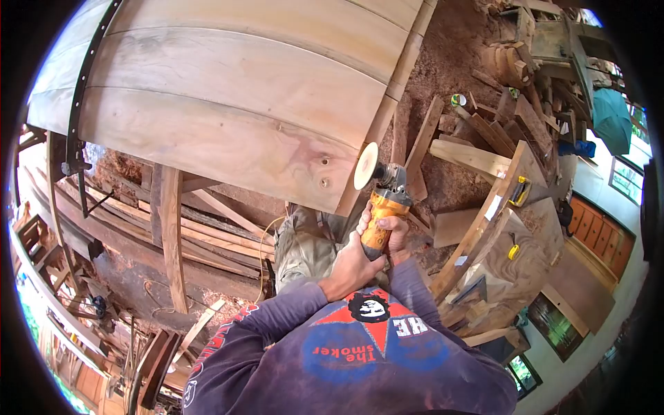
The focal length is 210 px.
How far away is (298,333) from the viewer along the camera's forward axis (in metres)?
0.288

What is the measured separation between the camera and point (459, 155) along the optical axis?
1.010 m

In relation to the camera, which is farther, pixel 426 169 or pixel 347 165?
pixel 426 169

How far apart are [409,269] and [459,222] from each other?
61.89 inches

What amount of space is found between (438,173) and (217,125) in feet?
4.798

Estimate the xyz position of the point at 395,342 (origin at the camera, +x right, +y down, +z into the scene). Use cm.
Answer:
(8.7, 18.5, 25.1)

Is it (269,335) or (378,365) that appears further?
(269,335)

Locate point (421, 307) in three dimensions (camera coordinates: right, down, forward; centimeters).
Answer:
(18.9, 20.7, 39.9)

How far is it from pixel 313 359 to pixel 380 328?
11.2 centimetres

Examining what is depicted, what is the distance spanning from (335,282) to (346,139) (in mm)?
285

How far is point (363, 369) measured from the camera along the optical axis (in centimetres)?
19.9

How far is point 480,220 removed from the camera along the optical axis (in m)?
0.735

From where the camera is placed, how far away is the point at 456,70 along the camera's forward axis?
109.7 cm

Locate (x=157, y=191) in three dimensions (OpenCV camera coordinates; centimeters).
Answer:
(-45.7, -5.4, 40.7)

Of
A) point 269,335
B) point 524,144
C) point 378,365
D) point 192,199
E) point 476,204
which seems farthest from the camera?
point 476,204

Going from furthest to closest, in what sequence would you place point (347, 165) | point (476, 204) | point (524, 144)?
point (476, 204)
point (524, 144)
point (347, 165)

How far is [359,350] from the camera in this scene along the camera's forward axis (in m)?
0.237

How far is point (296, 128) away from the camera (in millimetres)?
380

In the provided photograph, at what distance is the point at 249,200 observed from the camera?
1.148 m

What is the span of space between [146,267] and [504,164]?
8.462 feet

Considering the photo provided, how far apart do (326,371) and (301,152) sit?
37.2cm

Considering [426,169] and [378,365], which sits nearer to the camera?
[378,365]

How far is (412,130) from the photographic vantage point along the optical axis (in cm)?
127.4
